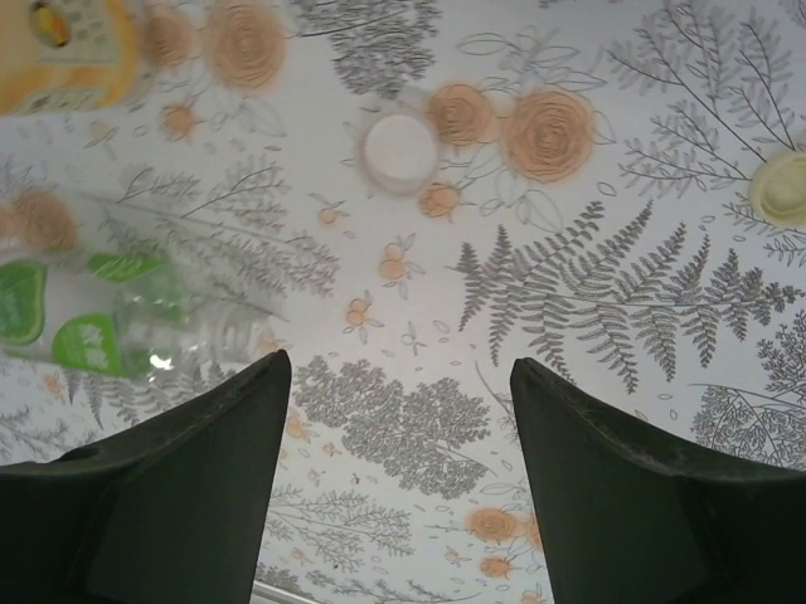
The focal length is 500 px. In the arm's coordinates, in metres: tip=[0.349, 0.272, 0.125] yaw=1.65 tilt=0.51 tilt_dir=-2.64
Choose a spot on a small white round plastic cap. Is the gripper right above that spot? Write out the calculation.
Small white round plastic cap: at (401, 149)
Going straight down, the gripper lands at: (452, 252)
Error right in the image ~ -0.027 m
Error up in the image ~ 0.050 m
Image right, in the arm's axes = (cos(yaw), sin(yaw)) = (cos(1.65), sin(1.65)) = (-0.079, 0.997)
Image up, in the arm's axes = (-sin(yaw), cos(yaw)) = (-0.997, -0.079)
Move = error right * image right + error up * image up = -0.027 * (-0.079, 0.997) + 0.050 * (-0.997, -0.079) = (-0.048, -0.031) m
Goal = tip + move = (0.349, 0.272) + (-0.048, -0.031) = (0.301, 0.241) m
Distance to move = sqrt((-0.048)**2 + (-0.031)**2) = 0.057 m
Lined up (within 0.02 m)? 0.057 >= 0.02, so no
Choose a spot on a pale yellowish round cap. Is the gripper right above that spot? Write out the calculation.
Pale yellowish round cap: at (783, 189)
Going straight down, the gripper lands at: (452, 252)
Error right in the image ~ 0.141 m
Error up in the image ~ 0.039 m
Image right, in the arm's axes = (cos(yaw), sin(yaw)) = (cos(1.65), sin(1.65)) = (-0.079, 0.997)
Image up, in the arm's axes = (-sin(yaw), cos(yaw)) = (-0.997, -0.079)
Move = error right * image right + error up * image up = 0.141 * (-0.079, 0.997) + 0.039 * (-0.997, -0.079) = (-0.050, 0.137) m
Goal = tip + move = (0.349, 0.272) + (-0.050, 0.137) = (0.299, 0.409) m
Distance to move = sqrt((-0.050)**2 + 0.137**2) = 0.146 m
Lined up (within 0.02 m)? 0.146 >= 0.02, so no
